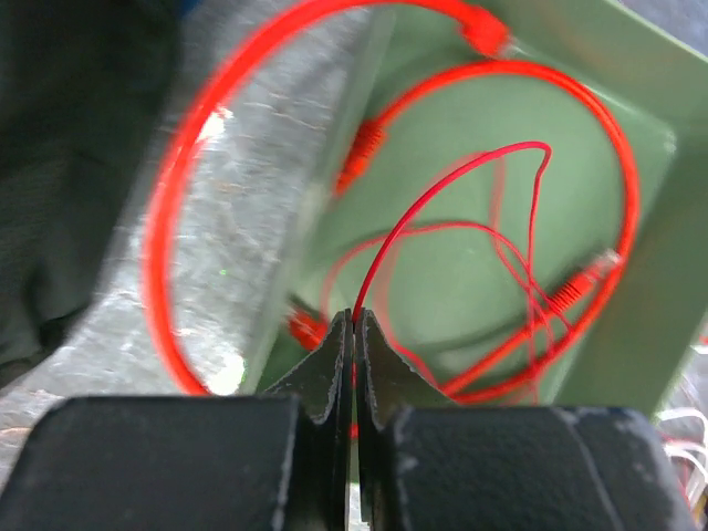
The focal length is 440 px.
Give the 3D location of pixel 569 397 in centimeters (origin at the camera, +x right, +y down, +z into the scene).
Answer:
(12.0, 7.5, 24.7)

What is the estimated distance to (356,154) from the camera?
186 mm

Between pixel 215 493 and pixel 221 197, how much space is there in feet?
0.579

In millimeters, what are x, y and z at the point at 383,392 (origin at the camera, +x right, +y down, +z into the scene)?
(4, 23, 79)

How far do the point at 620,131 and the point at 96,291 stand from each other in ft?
0.862

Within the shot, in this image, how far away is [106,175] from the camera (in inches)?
5.77

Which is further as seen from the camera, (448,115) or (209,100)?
(448,115)

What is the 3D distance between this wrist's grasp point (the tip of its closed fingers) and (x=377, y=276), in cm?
6.8

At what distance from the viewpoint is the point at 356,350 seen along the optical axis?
0.346 feet

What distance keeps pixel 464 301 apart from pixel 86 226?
172 mm

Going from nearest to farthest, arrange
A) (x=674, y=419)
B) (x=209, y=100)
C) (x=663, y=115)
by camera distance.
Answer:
(x=209, y=100), (x=663, y=115), (x=674, y=419)

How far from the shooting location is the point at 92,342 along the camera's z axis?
0.197m

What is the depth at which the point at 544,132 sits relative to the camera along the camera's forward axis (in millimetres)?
213

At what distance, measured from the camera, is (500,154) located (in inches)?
8.30

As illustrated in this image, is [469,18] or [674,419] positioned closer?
[469,18]

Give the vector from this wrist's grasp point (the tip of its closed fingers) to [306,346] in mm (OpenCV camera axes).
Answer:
(-24, 19, 59)

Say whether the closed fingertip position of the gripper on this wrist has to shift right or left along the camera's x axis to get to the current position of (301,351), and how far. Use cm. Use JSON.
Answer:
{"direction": "left", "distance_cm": 2.8}

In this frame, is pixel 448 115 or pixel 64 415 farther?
pixel 448 115

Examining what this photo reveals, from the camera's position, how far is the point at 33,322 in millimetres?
155

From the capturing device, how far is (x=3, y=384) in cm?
17.6

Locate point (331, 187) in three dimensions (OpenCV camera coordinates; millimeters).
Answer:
(-13, -35, 190)

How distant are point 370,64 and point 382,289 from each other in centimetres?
10.3

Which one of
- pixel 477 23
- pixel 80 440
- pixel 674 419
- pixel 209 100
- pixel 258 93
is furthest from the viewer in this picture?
pixel 674 419

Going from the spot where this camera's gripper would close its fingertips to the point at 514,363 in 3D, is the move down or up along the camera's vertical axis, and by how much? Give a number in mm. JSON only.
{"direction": "down", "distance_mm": 36}

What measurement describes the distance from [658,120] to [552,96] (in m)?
0.062

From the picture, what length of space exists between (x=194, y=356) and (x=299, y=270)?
66mm

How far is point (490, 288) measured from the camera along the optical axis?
0.230 m
